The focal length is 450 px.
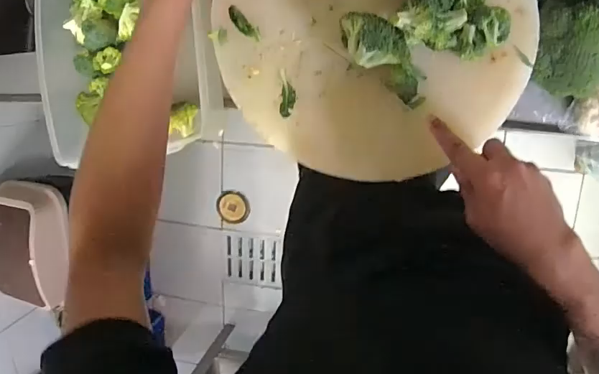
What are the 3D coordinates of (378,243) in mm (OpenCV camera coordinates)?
(98, 71, 544)

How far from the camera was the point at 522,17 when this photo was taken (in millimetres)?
414

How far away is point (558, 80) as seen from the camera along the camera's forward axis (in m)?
0.458

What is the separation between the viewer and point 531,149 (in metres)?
1.332

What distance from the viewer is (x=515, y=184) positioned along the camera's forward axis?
1.094 feet

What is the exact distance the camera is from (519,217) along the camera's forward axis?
12.85 inches

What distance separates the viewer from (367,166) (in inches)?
18.24

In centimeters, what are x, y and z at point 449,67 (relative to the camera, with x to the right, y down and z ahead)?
(15.6, -12.5, 43.7)

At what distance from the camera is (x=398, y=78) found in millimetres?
431

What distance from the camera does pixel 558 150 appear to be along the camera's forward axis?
1.267 m

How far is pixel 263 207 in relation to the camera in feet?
4.863
